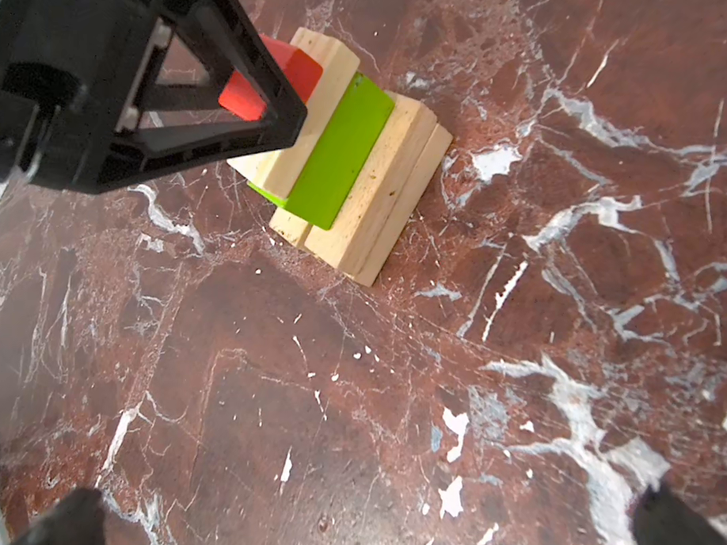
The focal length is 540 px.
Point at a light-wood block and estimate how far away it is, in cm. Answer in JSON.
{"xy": [432, 154], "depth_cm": 24.0}
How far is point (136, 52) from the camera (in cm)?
12.5
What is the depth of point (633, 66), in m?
0.205
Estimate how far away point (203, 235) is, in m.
0.340
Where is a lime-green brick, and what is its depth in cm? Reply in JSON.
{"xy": [363, 111], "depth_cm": 22.2}
